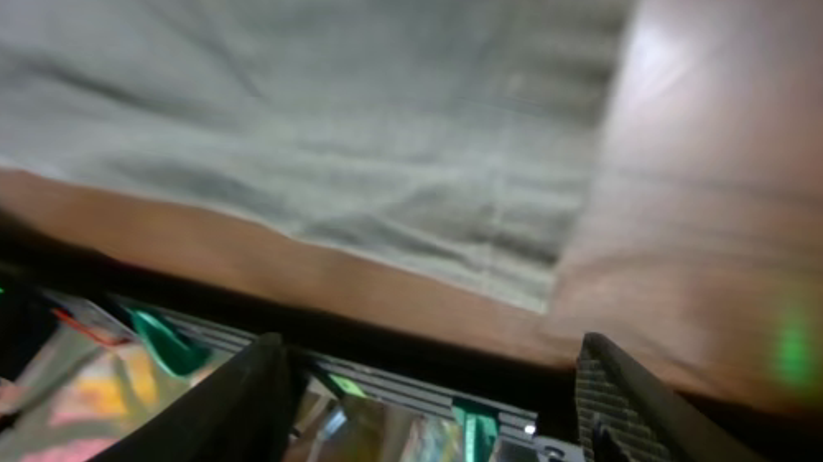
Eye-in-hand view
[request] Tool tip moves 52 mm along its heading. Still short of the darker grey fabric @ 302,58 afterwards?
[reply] Yes
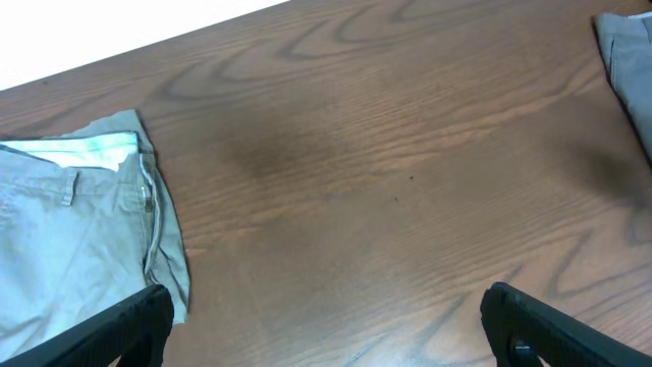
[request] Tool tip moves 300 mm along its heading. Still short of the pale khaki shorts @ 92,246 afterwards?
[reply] No
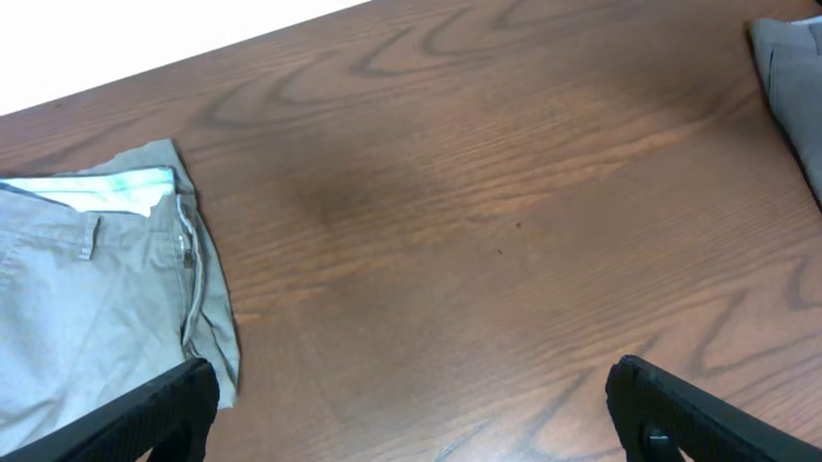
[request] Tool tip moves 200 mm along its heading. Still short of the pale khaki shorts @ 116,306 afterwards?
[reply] Yes
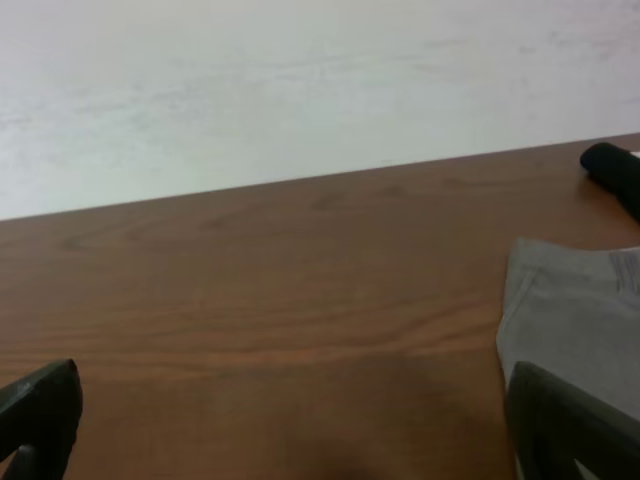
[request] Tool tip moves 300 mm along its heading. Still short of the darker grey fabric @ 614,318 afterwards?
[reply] No
